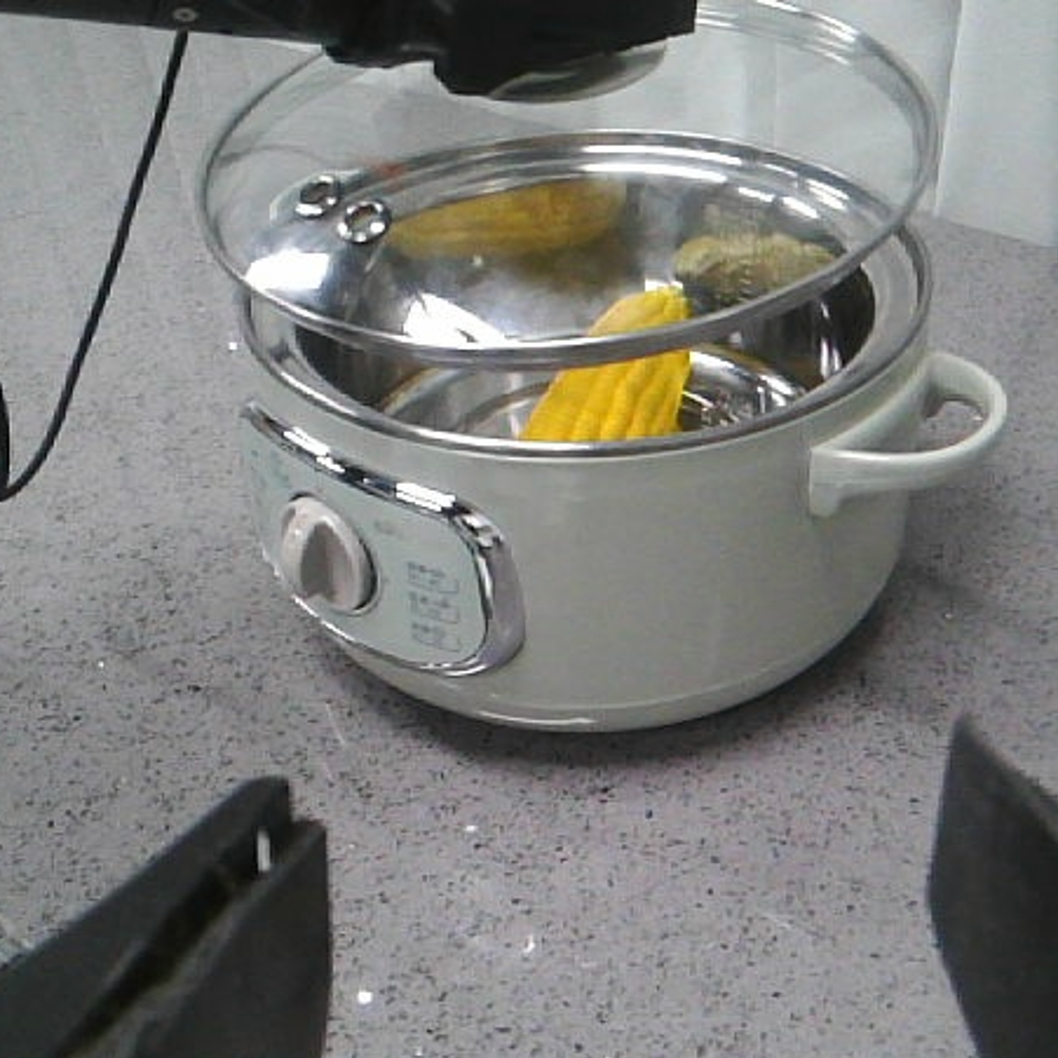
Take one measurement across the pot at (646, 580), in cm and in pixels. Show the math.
Physical size: about 22.0 cm
Edge pixels: (242, 435), (924, 328)
Size in the image = sqrt((924 - 242)^2 + (435 - 328)^2) = 690 px
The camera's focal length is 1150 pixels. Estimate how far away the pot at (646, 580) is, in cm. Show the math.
Distance = focal length * physical size / size in the image = 1150 * 22.0 / 690 = 36.7 cm
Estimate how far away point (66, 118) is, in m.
0.914
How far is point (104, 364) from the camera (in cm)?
62.2
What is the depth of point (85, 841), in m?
0.385
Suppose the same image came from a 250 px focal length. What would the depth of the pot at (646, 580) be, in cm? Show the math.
Distance = focal length * physical size / size in the image = 250 * 22.0 / 690 = 8.0 cm
